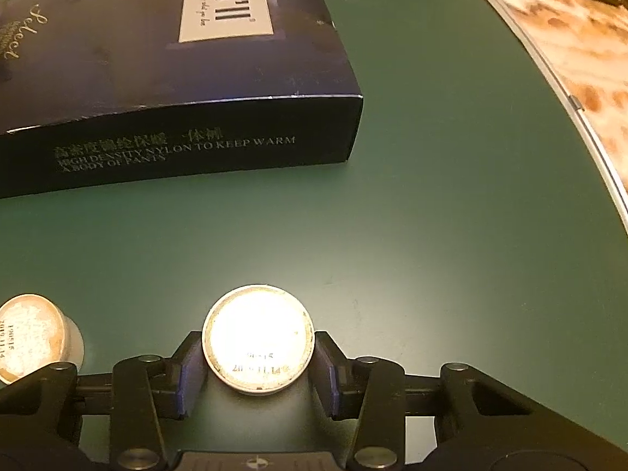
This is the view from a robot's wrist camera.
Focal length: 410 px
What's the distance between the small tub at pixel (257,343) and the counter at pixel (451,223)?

around 12.9 cm

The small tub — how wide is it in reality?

around 3.8 cm

